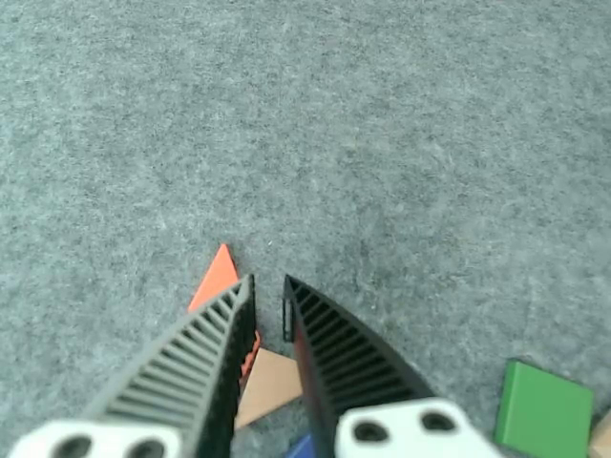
Looking at pixel [606, 86] and the orange triangle at [218, 277], what sits nearer the lens is the orange triangle at [218, 277].
Looking at pixel [188, 92] and pixel [430, 431], what sits nearer the lens is pixel [430, 431].
The picture puts pixel [452, 392] at a depth of 189 mm.
The segment joining pixel [285, 251] and the orange triangle at [218, 277] has a length of 36 mm.
The distance between the camera and pixel [555, 313] comes out to 208 mm.
As far as I can tell, pixel [285, 251] is 208 mm from the camera.
Seen from the camera, pixel [277, 144] lies at a depth of 231 mm.
Pixel [188, 92] and pixel [555, 313] are 220 mm apart.
